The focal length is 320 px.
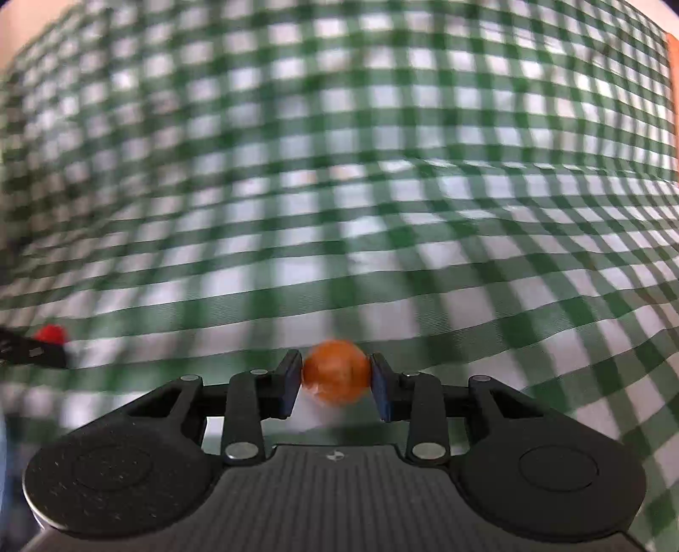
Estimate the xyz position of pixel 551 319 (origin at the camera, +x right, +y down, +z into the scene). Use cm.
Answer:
(14.4, 2.4, 17.7)

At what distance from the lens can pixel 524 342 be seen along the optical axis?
170 mm

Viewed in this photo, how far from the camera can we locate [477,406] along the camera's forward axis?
0.247 feet

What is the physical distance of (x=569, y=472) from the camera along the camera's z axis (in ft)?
0.13

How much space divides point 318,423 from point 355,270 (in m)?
0.12

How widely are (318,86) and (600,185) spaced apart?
42.0 centimetres

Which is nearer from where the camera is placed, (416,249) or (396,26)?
(416,249)

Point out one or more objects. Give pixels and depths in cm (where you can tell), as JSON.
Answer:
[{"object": "small orange round fruit", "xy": [337, 372], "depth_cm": 12.2}, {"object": "red fruit", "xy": [51, 333]}]

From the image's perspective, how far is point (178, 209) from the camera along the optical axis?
1.119 feet

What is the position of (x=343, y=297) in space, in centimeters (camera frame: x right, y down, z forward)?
(0.4, 0.9, 21.3)

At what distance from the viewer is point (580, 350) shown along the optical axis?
15.5 cm

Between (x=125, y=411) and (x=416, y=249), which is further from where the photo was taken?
(x=416, y=249)

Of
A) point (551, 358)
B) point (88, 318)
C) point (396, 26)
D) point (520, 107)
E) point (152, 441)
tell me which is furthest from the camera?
point (520, 107)

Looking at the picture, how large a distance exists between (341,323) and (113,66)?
1.602ft

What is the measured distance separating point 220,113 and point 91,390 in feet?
1.17

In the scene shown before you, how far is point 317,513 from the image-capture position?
4.2cm

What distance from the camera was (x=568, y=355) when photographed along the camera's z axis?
15.6cm

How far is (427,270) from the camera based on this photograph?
225 mm
